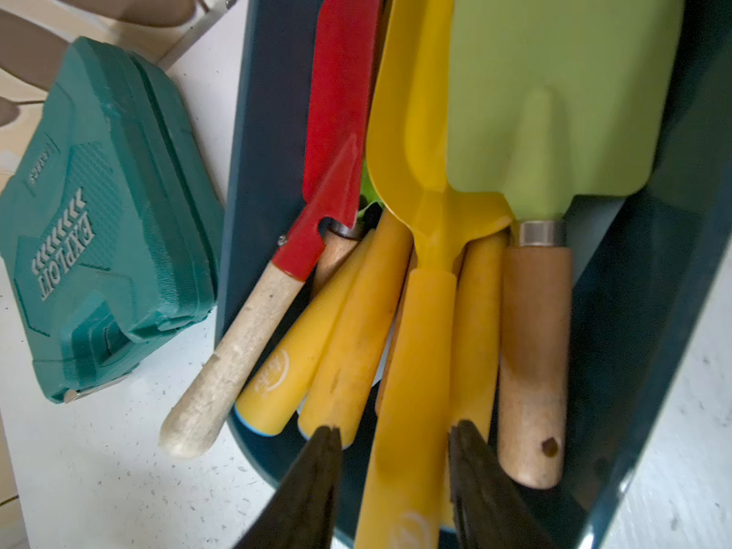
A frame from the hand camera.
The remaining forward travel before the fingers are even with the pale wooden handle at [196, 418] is 2.9 cm.
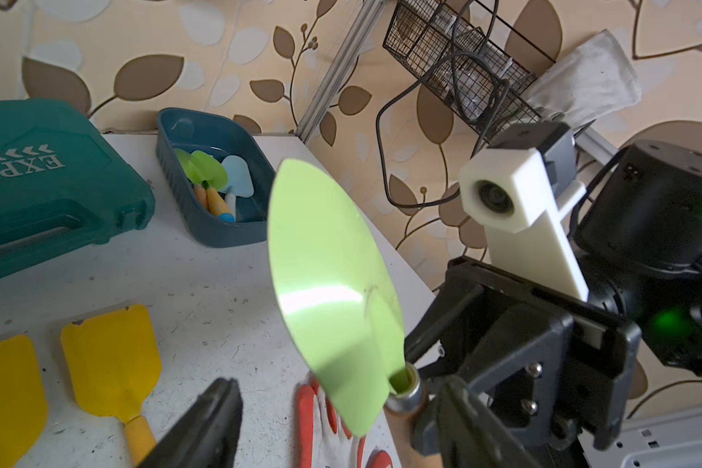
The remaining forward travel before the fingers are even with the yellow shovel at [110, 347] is 14.8 cm.
